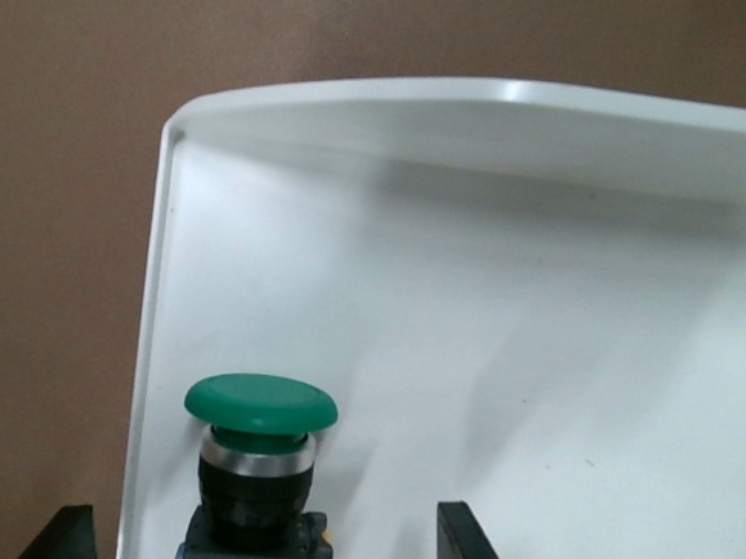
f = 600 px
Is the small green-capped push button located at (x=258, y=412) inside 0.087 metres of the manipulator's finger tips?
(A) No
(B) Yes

(B)

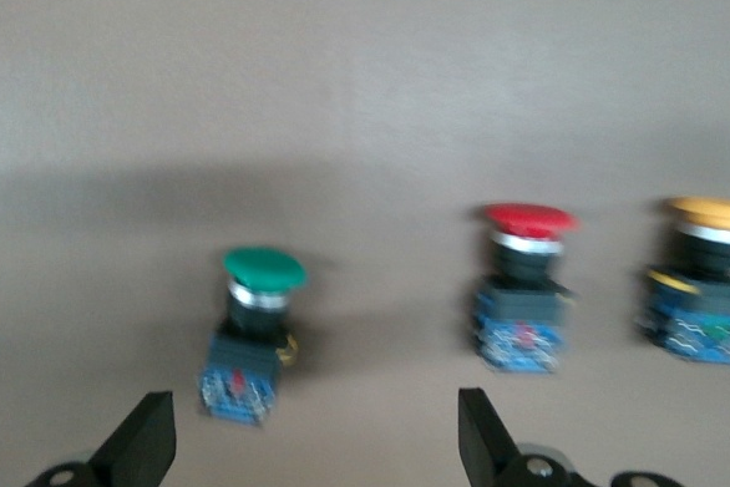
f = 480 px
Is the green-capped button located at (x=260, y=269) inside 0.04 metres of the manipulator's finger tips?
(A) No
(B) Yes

(A)

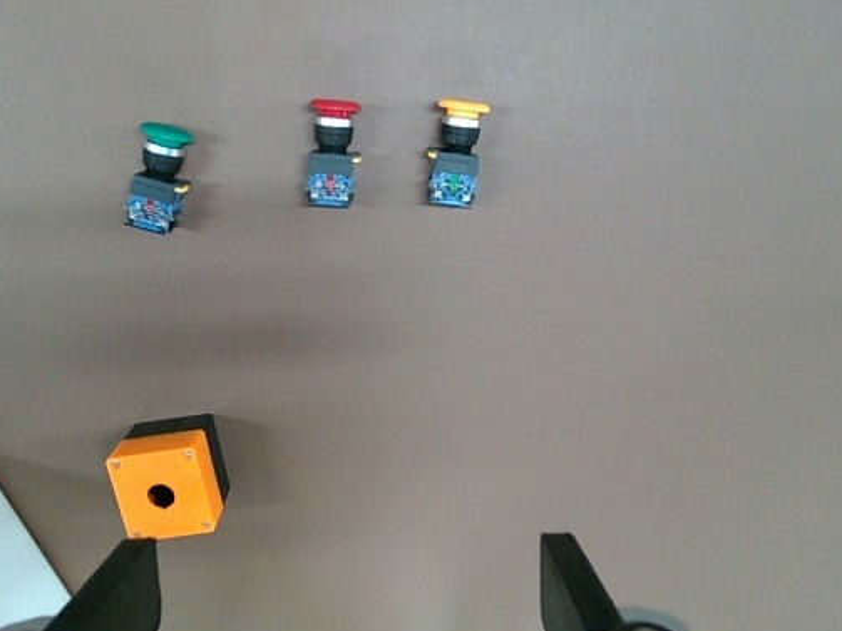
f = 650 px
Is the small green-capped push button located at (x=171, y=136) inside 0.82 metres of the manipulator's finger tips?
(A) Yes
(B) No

(A)

